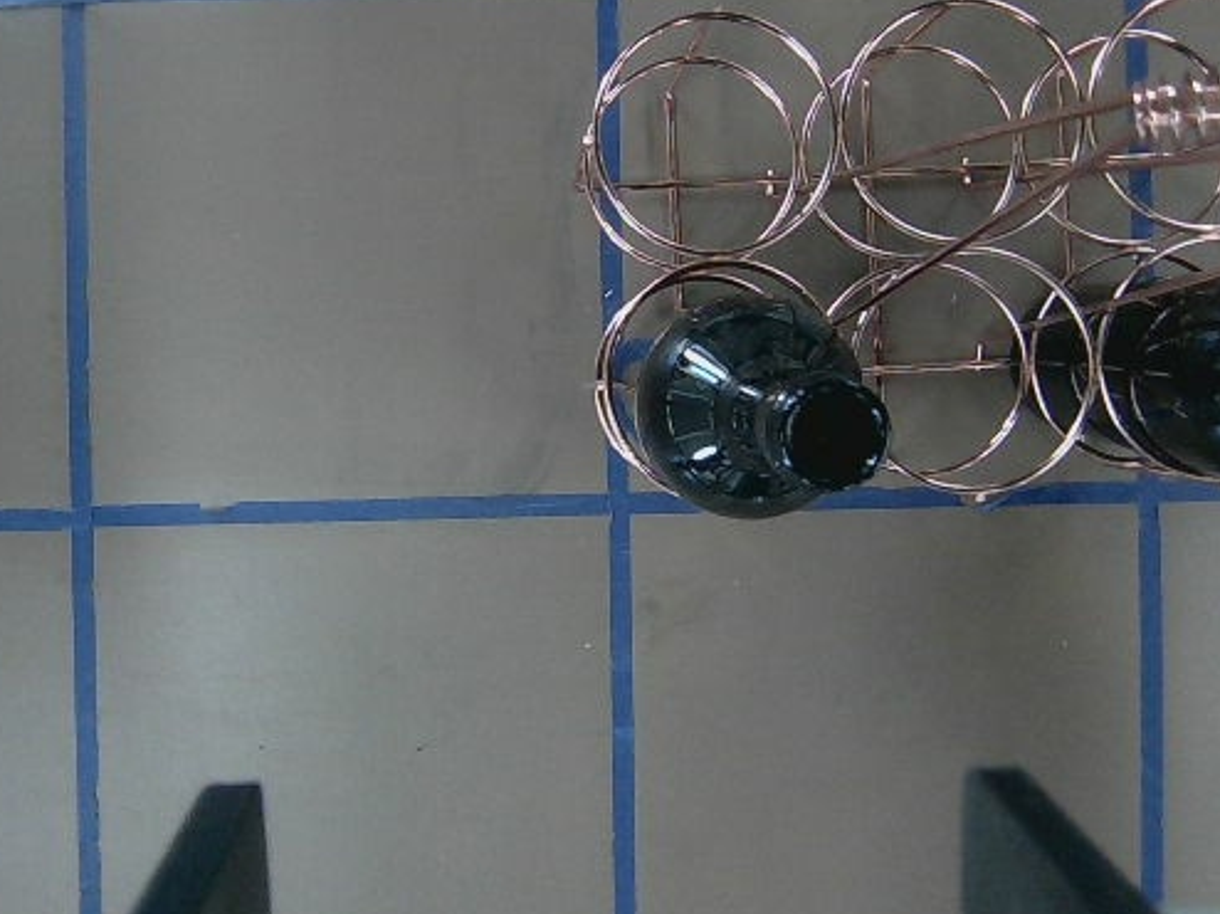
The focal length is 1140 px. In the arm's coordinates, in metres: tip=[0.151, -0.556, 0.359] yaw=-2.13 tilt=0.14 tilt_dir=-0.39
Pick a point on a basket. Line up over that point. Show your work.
Basket: pixel (714, 156)
Going straight down, the gripper lands at: (572, 544)
Offset right in the picture ≈ 0.067 m
Offset up in the picture ≈ 0.173 m
Picture right, in the arm's axes = (cos(yaw), sin(yaw)) = (cos(-2.13), sin(-2.13)) = (-0.531, -0.848)
Picture up, in the arm's axes = (-sin(yaw), cos(yaw)) = (0.848, -0.531)
Move = offset right × picture right + offset up × picture up = 0.067 × (-0.531, -0.848) + 0.173 × (0.848, -0.531) = (0.111, -0.149) m
Target = tip + move = (0.151, -0.556) + (0.111, -0.149) = (0.262, -0.705) m
Distance to move = √(0.111² + (-0.149)²) = 0.186 m
Lined up before moving (within 0.02 m)? 0.186 ≥ 0.02, so no
